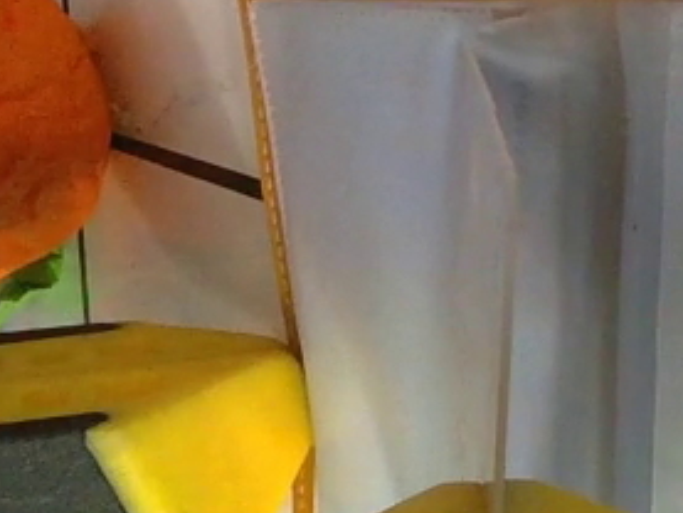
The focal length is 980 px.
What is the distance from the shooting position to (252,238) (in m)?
0.185

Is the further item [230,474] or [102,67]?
[102,67]

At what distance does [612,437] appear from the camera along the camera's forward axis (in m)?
0.110

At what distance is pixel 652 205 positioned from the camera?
0.097m

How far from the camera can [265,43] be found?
156 millimetres

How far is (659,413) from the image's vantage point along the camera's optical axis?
0.100m

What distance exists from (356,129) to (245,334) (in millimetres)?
65

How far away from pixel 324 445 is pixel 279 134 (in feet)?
0.168

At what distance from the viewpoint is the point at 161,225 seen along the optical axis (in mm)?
216

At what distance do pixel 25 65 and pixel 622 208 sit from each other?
0.430 ft

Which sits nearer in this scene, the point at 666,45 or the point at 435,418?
the point at 666,45

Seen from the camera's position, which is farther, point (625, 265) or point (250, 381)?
point (250, 381)

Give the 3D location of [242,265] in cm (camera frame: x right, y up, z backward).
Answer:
(-1.8, -0.1, -18.9)

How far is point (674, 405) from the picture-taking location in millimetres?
98

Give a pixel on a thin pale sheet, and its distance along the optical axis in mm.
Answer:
(489, 270), 122 mm

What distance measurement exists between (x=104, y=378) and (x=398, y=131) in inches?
2.42

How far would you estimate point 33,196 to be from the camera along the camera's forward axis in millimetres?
204

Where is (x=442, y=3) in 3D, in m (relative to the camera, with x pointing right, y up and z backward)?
(0.013, 0.032, -0.123)
